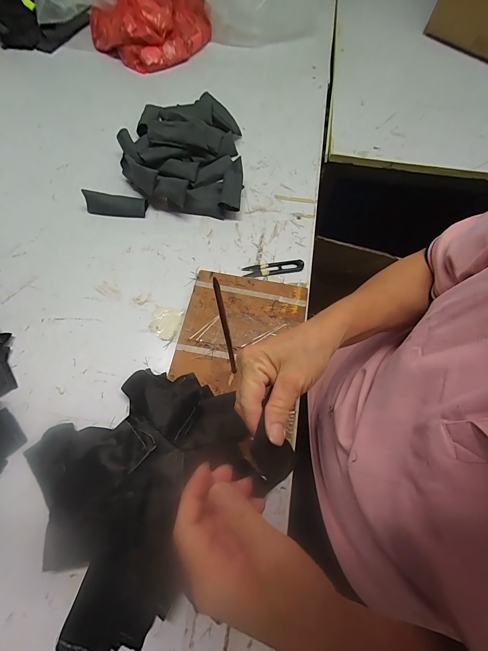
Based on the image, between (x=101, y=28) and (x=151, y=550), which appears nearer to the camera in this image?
(x=151, y=550)

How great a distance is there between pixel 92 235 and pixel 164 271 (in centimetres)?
15.4

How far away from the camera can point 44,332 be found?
438 millimetres

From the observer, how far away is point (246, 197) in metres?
0.551

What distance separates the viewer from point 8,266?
48.6cm

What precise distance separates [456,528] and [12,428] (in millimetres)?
478

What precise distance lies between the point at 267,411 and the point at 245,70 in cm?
88.9

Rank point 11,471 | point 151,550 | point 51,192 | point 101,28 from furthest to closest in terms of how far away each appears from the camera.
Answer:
point 101,28
point 51,192
point 11,471
point 151,550

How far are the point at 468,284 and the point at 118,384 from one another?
0.412m

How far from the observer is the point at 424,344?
10.30 inches

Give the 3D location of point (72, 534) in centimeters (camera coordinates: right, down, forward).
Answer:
(-18.6, 22.7, 31.5)

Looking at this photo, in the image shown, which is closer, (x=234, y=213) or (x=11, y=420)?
(x=11, y=420)

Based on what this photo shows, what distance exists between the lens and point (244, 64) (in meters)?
0.738

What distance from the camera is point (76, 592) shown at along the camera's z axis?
31.1cm

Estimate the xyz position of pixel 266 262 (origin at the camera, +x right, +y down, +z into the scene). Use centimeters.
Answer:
(3.9, -10.6, 49.0)

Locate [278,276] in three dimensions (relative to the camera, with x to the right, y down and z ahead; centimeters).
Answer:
(5.8, -8.1, 48.1)

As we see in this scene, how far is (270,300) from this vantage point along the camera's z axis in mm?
451

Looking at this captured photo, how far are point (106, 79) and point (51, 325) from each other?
0.641 metres

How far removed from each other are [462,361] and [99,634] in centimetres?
43.6

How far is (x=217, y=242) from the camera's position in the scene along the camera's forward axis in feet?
1.670

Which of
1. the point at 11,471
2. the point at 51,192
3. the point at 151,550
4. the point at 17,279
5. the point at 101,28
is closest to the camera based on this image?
the point at 151,550

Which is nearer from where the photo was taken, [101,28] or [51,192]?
[51,192]

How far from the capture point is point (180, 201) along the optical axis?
0.500 m
